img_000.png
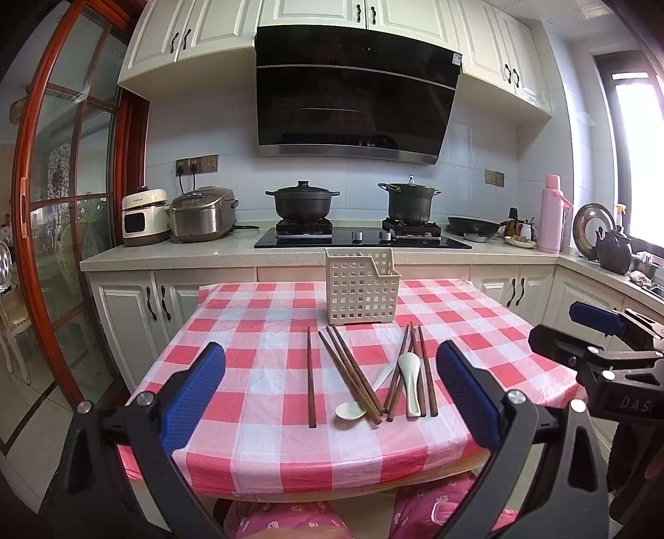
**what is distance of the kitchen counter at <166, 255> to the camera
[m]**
about 0.714 metres

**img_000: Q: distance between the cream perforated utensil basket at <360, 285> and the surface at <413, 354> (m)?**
about 0.170 metres

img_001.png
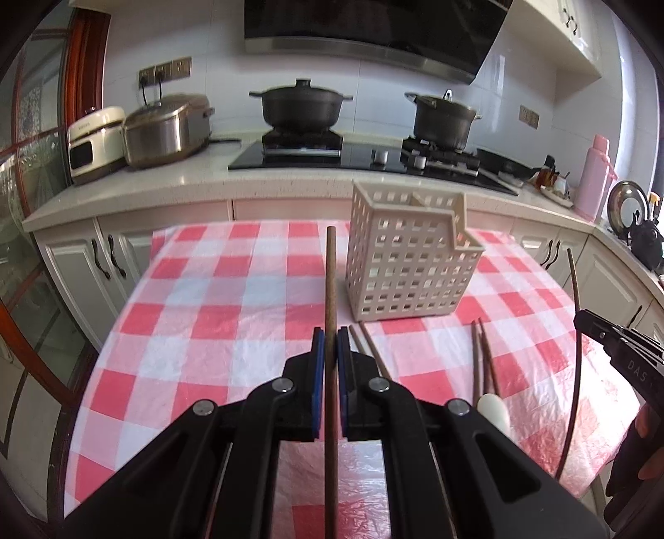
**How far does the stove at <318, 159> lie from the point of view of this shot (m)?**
about 0.571 metres

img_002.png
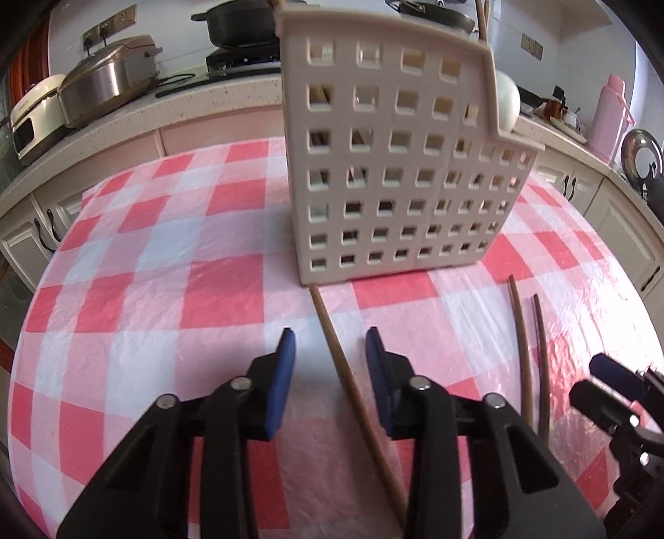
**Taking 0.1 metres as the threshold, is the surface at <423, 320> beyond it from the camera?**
yep

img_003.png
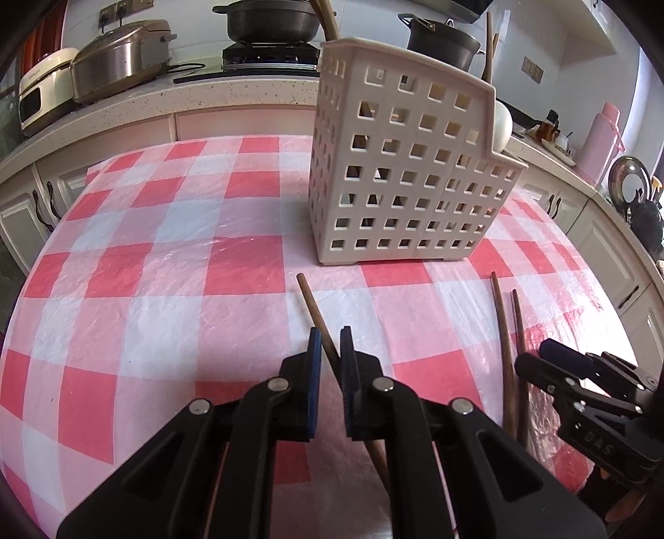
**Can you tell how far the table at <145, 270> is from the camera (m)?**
about 0.157 metres

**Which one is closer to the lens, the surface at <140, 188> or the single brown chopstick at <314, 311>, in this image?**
the single brown chopstick at <314, 311>

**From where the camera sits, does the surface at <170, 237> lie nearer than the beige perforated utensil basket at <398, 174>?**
nope

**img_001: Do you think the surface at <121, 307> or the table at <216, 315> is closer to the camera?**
the table at <216, 315>

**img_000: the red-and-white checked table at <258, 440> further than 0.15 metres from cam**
yep

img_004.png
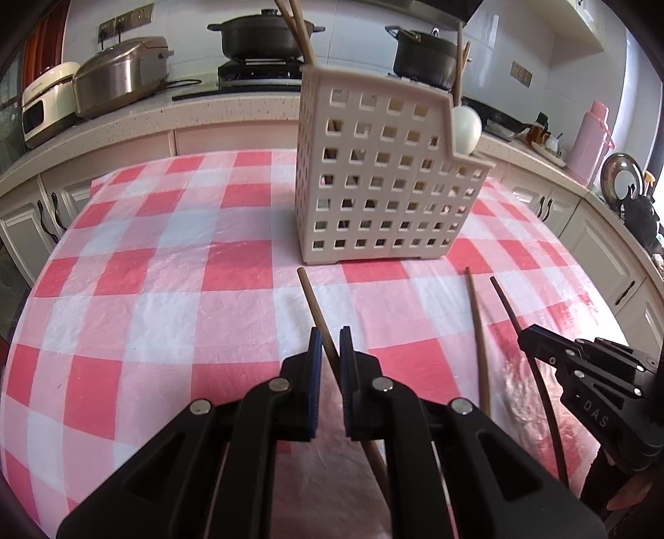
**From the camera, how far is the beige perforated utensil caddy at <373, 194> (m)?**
about 0.166 metres

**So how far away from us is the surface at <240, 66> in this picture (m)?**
about 0.407 metres

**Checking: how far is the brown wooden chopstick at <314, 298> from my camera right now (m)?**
about 0.172 metres

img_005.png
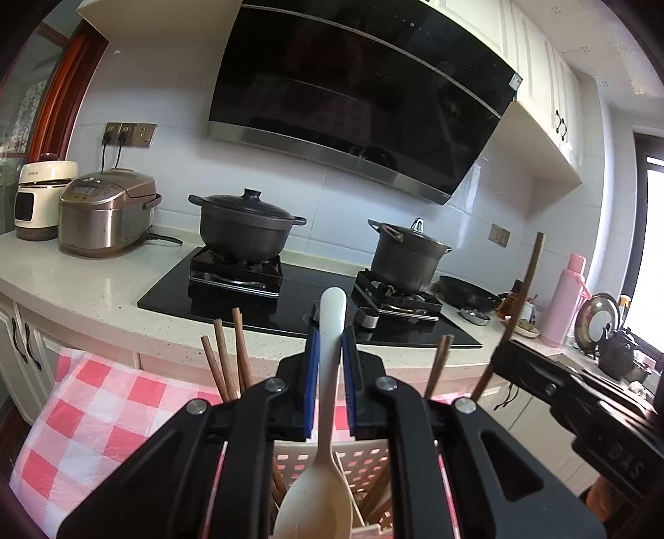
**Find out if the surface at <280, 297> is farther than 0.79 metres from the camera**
nope

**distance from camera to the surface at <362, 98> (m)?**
about 0.613 metres

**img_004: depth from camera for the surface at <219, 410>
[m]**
about 0.069 metres

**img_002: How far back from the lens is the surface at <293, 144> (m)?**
about 0.088 metres

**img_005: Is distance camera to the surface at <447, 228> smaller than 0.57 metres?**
nope

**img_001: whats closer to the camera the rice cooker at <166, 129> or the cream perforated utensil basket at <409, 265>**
the cream perforated utensil basket

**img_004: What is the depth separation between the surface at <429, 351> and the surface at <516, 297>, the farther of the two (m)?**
about 0.051 metres

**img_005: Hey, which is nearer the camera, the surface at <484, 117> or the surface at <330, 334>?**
the surface at <330, 334>

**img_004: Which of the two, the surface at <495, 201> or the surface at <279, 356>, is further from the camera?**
the surface at <495, 201>

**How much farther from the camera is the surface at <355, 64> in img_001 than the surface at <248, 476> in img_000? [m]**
0.547 metres

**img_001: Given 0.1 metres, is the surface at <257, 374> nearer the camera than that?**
nope

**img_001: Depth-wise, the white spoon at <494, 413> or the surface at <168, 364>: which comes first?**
the white spoon at <494, 413>

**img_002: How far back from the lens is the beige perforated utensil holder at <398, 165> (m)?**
about 0.103 metres

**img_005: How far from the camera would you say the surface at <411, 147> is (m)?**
about 0.736 metres

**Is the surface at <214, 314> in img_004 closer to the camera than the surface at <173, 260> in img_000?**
yep

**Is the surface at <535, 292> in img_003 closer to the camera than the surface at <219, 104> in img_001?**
yep

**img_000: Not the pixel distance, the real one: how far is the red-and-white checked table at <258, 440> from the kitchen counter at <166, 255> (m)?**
about 0.702 metres

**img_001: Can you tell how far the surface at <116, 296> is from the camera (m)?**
about 0.557 metres

